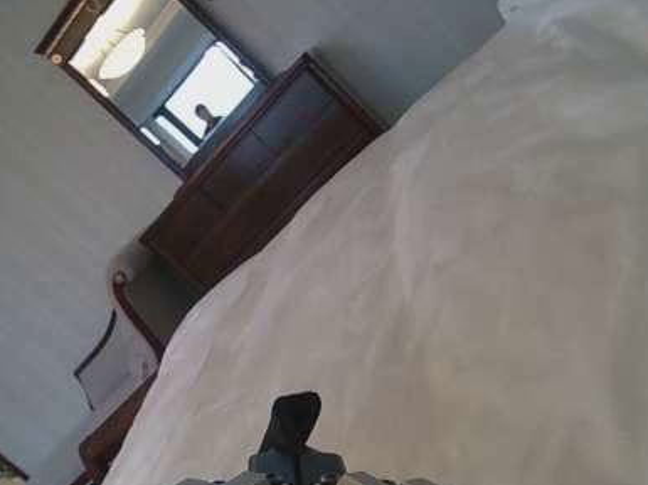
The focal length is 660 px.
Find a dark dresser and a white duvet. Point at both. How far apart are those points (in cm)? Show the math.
Dark dresser: pixel (307, 127), depth ≈ 287.9 cm
White duvet: pixel (539, 303), depth ≈ 41.1 cm
Difference in the image plane ≈ 80.8 cm
Depth difference = 287.9 − 41.1 = 246.8 cm
Distance = √(difference in the image plane² + depth difference²) = √(80.8² + 246.8²) = 259.7 cm
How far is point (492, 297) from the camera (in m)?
0.46
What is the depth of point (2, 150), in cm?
360.1
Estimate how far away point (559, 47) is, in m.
0.74
